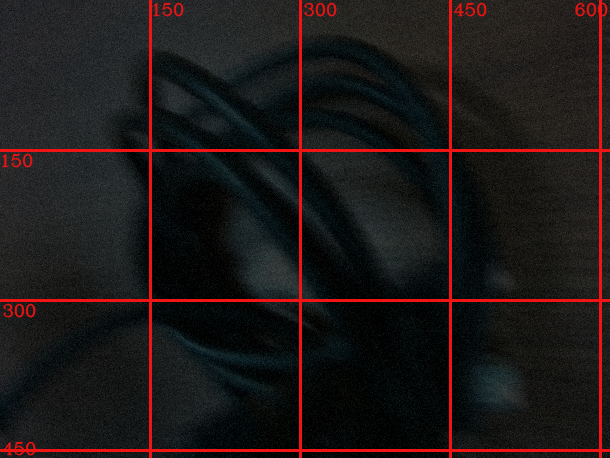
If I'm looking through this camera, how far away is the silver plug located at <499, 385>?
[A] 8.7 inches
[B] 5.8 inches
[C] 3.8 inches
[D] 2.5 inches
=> C
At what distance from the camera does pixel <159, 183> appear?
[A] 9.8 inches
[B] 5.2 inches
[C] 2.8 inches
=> B
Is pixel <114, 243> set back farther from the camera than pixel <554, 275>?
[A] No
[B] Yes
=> B
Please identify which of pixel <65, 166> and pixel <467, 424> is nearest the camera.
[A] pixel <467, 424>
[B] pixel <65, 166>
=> A
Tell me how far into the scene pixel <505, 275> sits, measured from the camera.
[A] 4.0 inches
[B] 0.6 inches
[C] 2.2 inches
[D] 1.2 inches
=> A
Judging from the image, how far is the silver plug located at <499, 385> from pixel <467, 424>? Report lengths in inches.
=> 0.5 inches
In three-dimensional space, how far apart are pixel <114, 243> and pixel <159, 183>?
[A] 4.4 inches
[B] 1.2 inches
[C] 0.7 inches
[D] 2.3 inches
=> D
